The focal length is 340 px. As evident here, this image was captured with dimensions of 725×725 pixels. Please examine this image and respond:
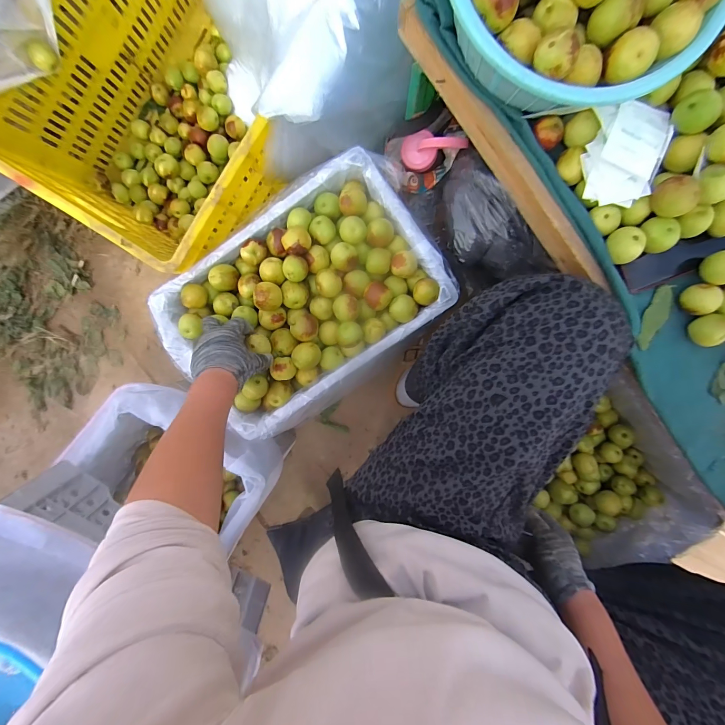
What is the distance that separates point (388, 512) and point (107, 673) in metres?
0.283

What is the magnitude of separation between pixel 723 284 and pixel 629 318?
10.3 centimetres

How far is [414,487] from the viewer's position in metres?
0.386

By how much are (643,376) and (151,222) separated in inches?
35.16

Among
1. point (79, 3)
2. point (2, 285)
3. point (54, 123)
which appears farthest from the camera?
point (2, 285)

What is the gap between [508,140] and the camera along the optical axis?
1.265 feet

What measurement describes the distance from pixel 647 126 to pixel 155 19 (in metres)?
0.837

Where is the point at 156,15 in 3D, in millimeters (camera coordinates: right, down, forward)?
(-382, -643, 633)

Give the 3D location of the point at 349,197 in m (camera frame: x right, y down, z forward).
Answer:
(-0.020, -0.254, 0.524)

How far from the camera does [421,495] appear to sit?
0.381 meters

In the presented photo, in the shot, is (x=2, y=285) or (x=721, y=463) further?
(x=2, y=285)

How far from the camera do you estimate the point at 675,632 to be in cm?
41.3

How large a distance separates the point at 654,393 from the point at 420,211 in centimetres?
48.1

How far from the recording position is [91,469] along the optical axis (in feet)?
1.918

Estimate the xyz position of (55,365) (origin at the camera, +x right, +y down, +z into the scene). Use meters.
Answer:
(-0.737, 0.008, 0.819)

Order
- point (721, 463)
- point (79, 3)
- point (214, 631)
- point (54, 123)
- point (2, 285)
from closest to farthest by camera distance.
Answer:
point (214, 631) → point (721, 463) → point (79, 3) → point (54, 123) → point (2, 285)

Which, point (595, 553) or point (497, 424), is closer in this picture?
point (497, 424)

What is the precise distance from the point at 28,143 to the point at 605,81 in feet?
2.755

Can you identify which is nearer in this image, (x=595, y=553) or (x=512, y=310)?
(x=512, y=310)

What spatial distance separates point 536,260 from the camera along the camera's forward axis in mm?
517

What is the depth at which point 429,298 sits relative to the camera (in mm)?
531

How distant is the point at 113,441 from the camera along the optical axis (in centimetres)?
59.8

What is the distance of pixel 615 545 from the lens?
627mm
